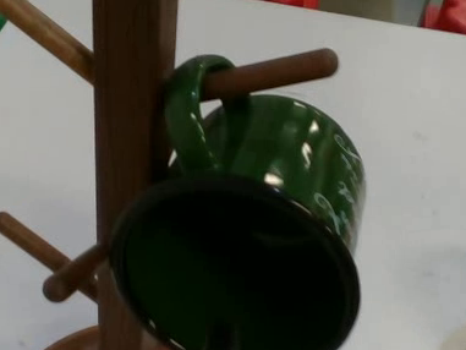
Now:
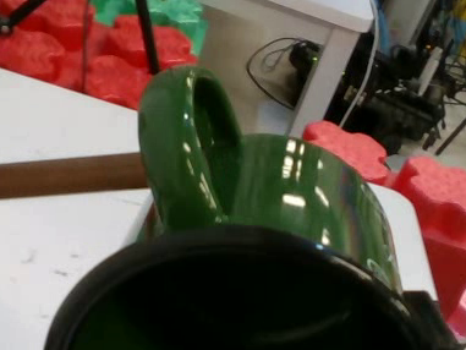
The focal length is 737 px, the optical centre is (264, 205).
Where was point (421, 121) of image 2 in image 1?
out of view
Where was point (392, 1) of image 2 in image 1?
out of view
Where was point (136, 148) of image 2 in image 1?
[283, 40]
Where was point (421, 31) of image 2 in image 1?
out of view
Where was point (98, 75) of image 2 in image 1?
out of view
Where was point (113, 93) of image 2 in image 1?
out of view
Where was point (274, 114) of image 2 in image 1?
out of view
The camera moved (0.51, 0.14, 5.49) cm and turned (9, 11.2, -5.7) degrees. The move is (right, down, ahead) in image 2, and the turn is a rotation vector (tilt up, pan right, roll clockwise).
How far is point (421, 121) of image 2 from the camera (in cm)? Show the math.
In image 1: out of view, so can't triangulate
Depth by eye ≈ 212.7 cm
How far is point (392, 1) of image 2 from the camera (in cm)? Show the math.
In image 1: out of view, so can't triangulate
Depth by eye ≈ 220.6 cm
